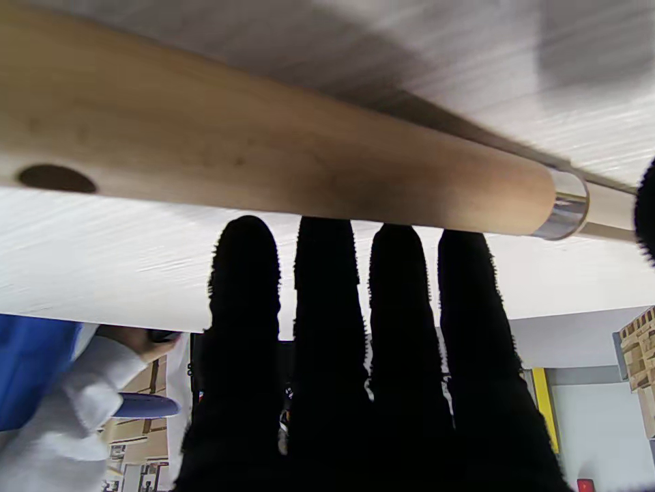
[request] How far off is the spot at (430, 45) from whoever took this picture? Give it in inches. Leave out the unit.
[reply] 3.1
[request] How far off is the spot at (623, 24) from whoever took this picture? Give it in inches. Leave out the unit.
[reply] 3.0
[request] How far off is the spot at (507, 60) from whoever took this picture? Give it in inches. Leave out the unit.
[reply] 3.3
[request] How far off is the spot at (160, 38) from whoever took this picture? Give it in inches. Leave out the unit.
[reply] 2.9
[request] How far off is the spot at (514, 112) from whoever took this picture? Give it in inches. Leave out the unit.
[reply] 4.1
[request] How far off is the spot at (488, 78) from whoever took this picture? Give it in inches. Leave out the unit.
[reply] 3.5
